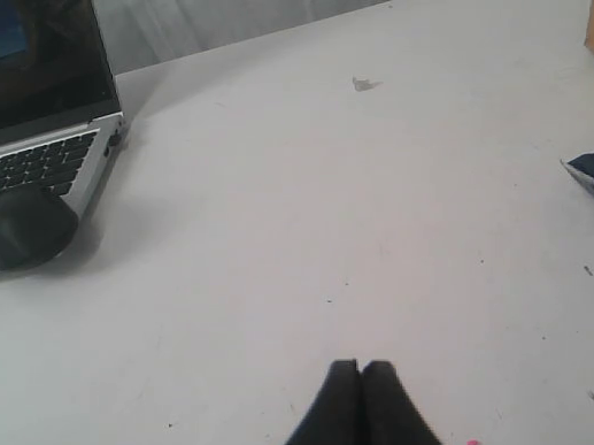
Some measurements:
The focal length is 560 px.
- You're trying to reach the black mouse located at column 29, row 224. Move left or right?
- left
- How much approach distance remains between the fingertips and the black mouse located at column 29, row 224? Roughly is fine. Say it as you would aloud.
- twenty-nine centimetres
